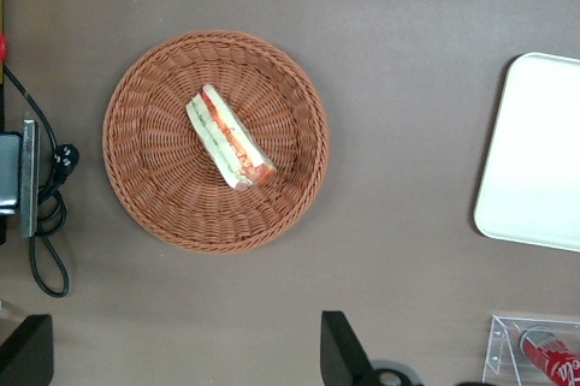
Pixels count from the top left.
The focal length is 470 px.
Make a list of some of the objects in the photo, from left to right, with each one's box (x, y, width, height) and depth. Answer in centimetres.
- round wicker basket: [102, 30, 227, 224]; 64.9 cm
- wrapped sandwich: [185, 84, 92, 106]; 54.1 cm

